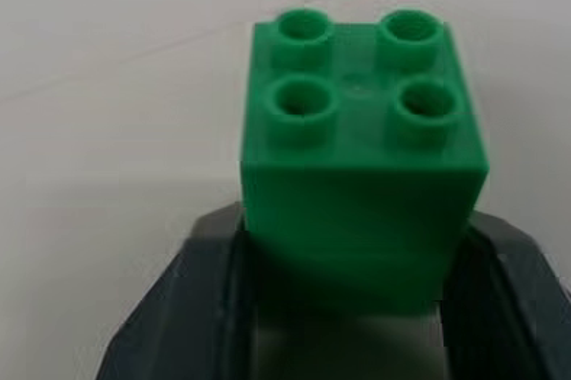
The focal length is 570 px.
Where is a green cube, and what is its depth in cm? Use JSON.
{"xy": [364, 163], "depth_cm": 6.9}
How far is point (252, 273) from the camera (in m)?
0.085
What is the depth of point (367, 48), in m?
0.084
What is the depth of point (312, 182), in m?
0.071
